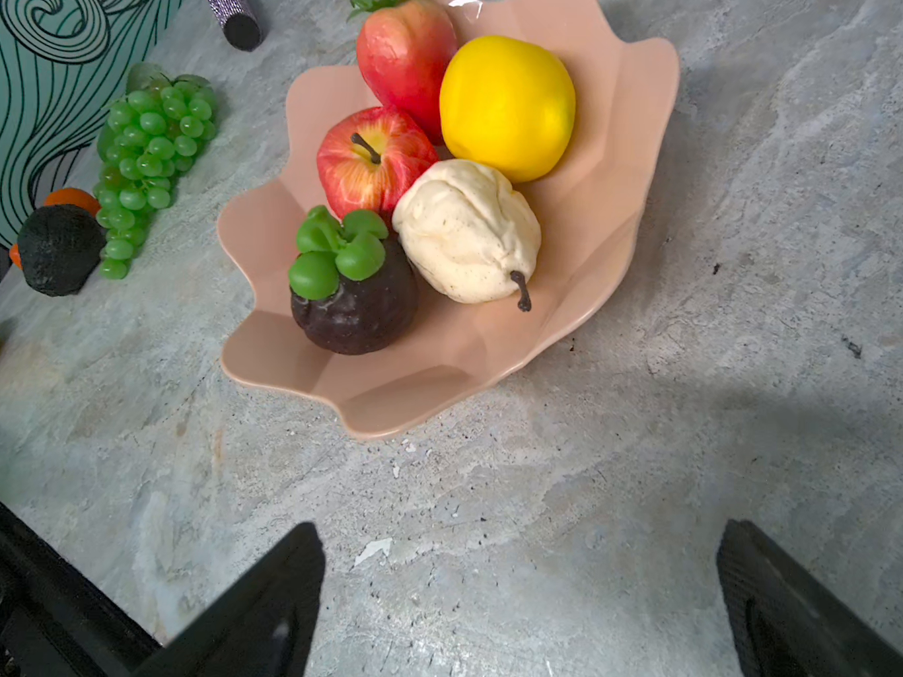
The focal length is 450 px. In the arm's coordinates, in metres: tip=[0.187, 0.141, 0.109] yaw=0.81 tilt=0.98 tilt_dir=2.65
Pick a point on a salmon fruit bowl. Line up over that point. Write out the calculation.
Salmon fruit bowl: at (622, 128)
Where the gripper would land: (609, 538)
Error right in the picture ≈ 0.029 m
Error up in the picture ≈ 0.158 m
Picture right, in the arm's axes = (cos(yaw), sin(yaw)) = (cos(0.81), sin(0.81)) = (0.689, 0.724)
Picture up, in the arm's axes = (-sin(yaw), cos(yaw)) = (-0.724, 0.689)
Move = error right × picture right + error up × picture up = 0.029 × (0.689, 0.724) + 0.158 × (-0.724, 0.689) = (-0.094, 0.130) m
Target = tip + move = (0.187, 0.141) + (-0.094, 0.130) = (0.093, 0.271) m
Length of the move = √((-0.094)² + 0.130²) = 0.160 m
Lined up before moving (within 0.02 m)? 0.160 ≥ 0.02, so no
